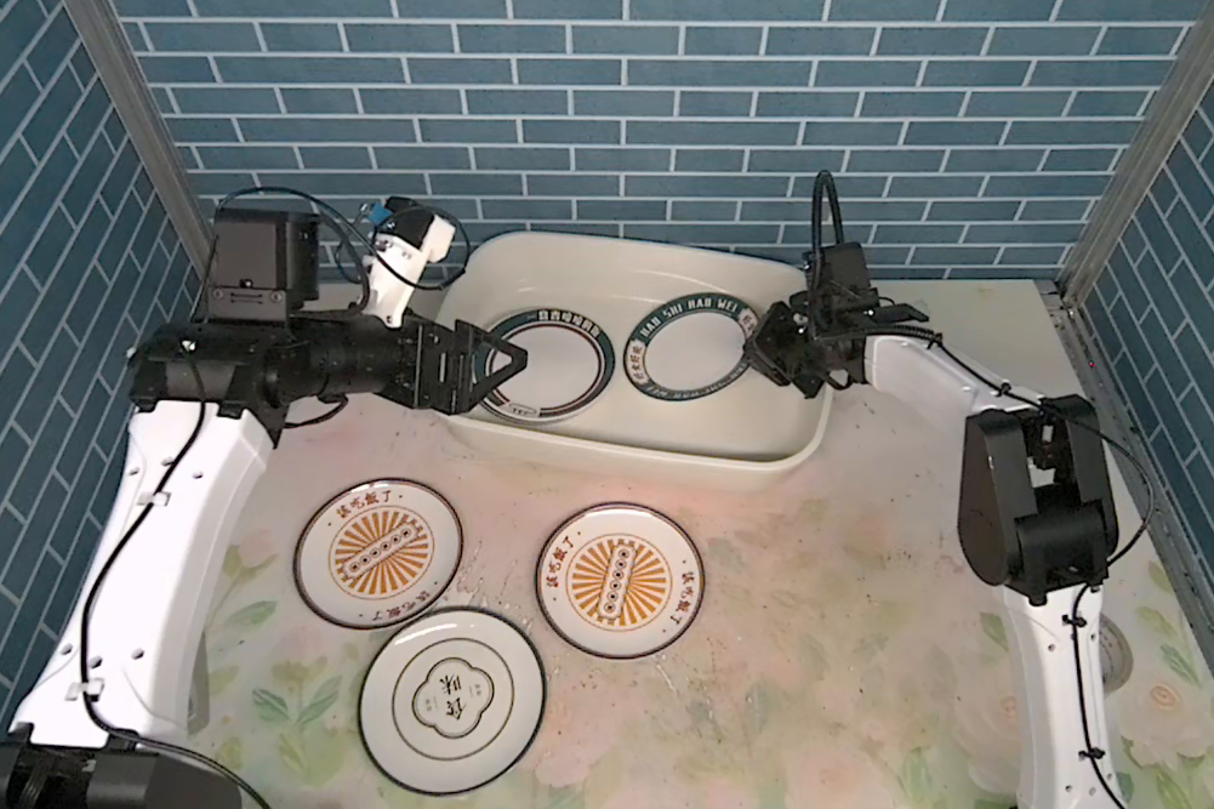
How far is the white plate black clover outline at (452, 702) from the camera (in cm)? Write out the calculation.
Actual size ≈ 18.3 cm
Edge pixels: (357, 702), (546, 702)
Size in the image = 546 − 357 = 189 px
Focal length ≈ 890 px
Depth = focal length × actual size / size in the image = 890 × 18.3 / 189 = 86.2 cm
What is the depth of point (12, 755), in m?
0.40
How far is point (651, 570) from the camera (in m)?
0.96
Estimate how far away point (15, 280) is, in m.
0.84
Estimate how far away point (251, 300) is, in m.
0.56
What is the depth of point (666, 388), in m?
1.10
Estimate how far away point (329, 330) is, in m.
0.61
